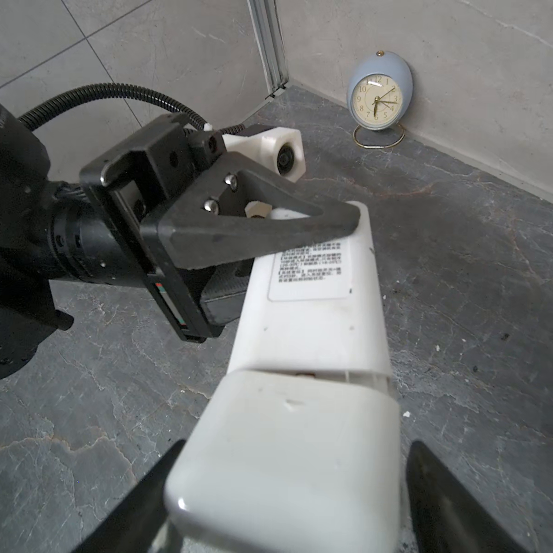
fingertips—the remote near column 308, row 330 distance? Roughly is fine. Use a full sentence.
The gap from the gripper tips to the remote near column 308, row 330 is around 4 cm.
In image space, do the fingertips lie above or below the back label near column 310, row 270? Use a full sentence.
The fingertips appear below the back label near column 310, row 270 in the image.
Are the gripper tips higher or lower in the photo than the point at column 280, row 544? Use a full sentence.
The gripper tips are higher in the photo.
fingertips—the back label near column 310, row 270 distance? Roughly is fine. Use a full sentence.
The gap from the gripper tips to the back label near column 310, row 270 is around 6 cm.
